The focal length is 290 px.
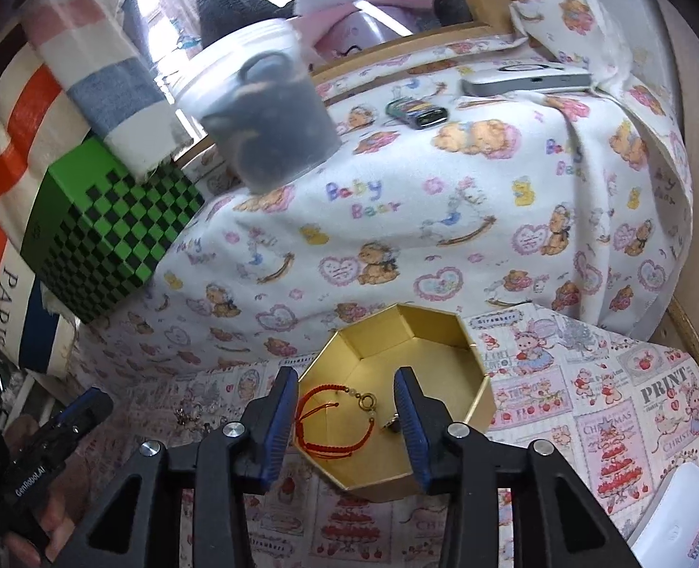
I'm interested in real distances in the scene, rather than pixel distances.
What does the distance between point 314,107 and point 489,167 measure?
112mm

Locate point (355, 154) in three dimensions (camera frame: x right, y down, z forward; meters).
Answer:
(0.004, -0.076, 0.159)

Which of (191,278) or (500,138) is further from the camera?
(191,278)

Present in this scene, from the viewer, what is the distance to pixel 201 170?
26.4 cm

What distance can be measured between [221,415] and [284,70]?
0.967ft

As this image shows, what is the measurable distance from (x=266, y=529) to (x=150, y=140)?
0.313 m

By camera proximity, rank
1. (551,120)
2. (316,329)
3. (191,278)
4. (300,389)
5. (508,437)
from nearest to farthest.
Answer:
(551,120) < (508,437) < (300,389) < (191,278) < (316,329)

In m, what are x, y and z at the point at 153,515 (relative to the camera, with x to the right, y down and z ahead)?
(-0.045, 0.052, 0.039)

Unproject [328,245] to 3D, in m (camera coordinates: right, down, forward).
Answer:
(-0.014, -0.025, 0.186)

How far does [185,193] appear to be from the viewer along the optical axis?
0.841ft

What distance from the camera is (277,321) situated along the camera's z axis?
236 millimetres

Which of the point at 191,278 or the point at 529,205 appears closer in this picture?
the point at 529,205

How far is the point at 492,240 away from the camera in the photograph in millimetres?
167

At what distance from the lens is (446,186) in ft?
0.476

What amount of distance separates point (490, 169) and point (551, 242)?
0.075 meters

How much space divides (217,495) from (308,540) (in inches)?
5.71

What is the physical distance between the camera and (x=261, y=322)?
0.240m

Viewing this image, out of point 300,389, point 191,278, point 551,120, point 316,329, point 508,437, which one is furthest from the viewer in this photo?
point 316,329

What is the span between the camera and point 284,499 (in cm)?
16.1

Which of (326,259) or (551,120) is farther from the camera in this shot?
(326,259)

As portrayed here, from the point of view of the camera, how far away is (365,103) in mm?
213

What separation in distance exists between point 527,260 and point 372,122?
158mm

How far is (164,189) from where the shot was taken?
22.9cm
